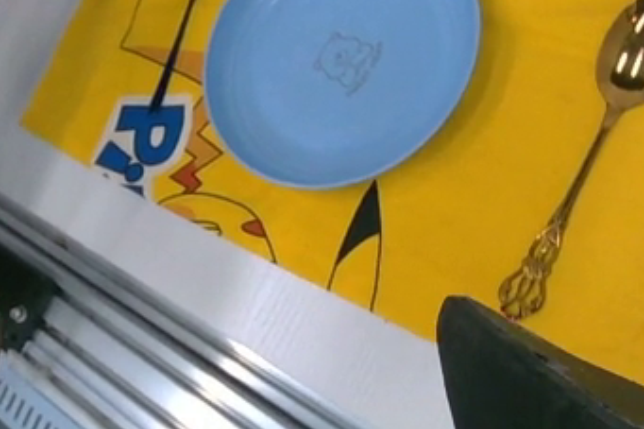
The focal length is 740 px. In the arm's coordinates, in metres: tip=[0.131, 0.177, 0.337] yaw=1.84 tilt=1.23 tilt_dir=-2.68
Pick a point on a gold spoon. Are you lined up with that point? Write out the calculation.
Gold spoon: at (639, 59)
Where the gripper would land if lowered straight down: (494, 395)
Gap right in the picture ~ 0.101 m
Gap up in the picture ~ 0.178 m
Picture right, in the arm's axes = (cos(yaw), sin(yaw)) = (cos(1.84), sin(1.84)) = (-0.266, 0.964)
Picture up, in the arm's axes = (-sin(yaw), cos(yaw)) = (-0.964, -0.266)
Move = gap right * picture right + gap up * picture up = 0.101 * (-0.266, 0.964) + 0.178 * (-0.964, -0.266) = (-0.198, 0.050) m
New position = tip + move = (0.131, 0.177) + (-0.198, 0.050) = (-0.067, 0.227) m
Distance to move = sqrt((-0.198)**2 + 0.050**2) = 0.204 m
Lined up (within 0.02 m)? 0.204 >= 0.02, so no
